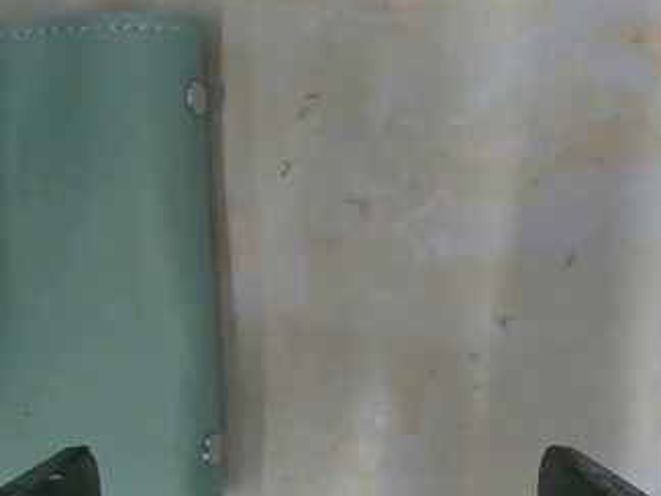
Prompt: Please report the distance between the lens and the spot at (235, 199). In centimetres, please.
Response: approx. 19.1 cm

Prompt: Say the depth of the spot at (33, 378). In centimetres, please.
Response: approx. 19.1 cm

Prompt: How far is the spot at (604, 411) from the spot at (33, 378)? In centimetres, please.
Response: approx. 12.1 cm

